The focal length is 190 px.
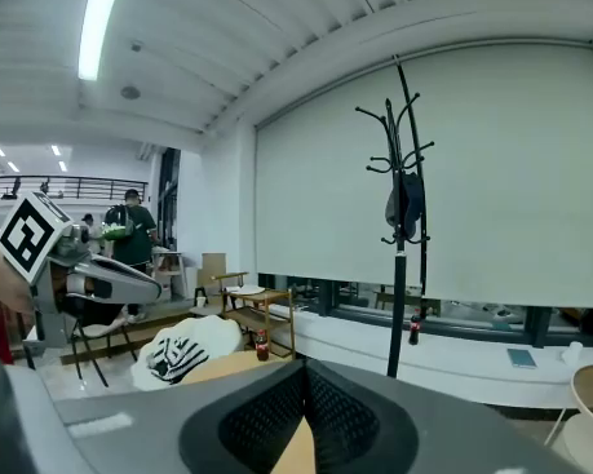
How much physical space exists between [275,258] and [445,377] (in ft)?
5.765

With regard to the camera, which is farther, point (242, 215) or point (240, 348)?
point (242, 215)

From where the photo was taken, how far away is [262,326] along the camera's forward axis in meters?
1.389

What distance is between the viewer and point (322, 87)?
1672 mm

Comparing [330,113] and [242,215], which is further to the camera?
[242,215]

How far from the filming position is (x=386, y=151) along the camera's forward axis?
1.314m

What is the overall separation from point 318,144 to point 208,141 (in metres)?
2.006

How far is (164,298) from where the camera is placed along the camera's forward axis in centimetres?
268.5

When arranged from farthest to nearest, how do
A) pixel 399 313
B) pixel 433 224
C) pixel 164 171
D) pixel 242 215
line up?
1. pixel 164 171
2. pixel 242 215
3. pixel 433 224
4. pixel 399 313

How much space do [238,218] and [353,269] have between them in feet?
4.493

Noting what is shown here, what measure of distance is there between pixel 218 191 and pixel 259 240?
0.899 metres

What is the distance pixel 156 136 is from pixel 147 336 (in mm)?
2655

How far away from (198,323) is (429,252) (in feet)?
6.179

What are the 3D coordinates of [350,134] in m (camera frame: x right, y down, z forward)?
(0.435, -0.851, 1.512)

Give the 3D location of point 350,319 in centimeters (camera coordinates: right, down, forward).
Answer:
(46.6, 70.7, 154.0)

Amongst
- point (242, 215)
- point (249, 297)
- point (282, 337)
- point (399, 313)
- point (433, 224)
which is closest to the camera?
point (399, 313)

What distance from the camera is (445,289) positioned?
1007 millimetres

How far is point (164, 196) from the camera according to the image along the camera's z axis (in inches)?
216.40

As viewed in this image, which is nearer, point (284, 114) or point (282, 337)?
point (282, 337)

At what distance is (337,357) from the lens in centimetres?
124.8

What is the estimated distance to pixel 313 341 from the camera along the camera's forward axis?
139.8 centimetres

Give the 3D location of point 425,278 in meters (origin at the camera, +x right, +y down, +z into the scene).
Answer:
(0.839, 0.252, 1.098)

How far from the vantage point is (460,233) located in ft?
3.190
